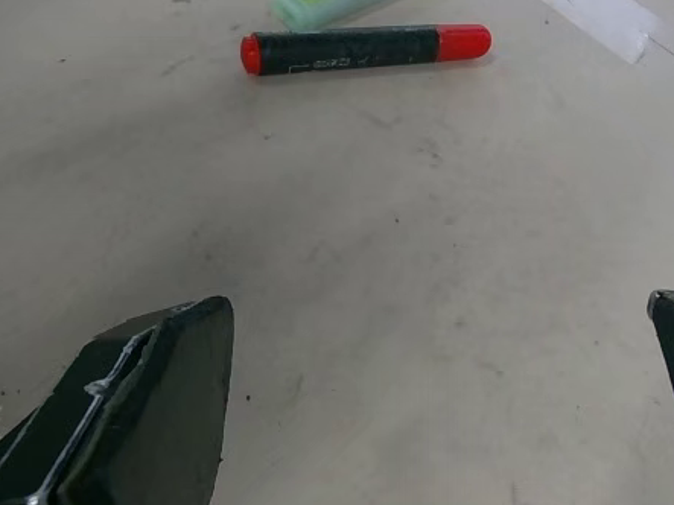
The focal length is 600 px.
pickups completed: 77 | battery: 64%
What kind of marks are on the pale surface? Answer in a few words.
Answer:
Small dark specks and faint smudges
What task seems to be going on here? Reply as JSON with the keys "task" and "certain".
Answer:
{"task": "possibly reaching for the marker with the gripper", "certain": false}
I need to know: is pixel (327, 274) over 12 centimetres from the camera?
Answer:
yes
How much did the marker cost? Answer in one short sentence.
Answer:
I can't tell the marker's price from the photo.
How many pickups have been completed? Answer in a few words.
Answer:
77 pickups
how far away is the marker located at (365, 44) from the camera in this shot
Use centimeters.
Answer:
about 25.1 centimetres
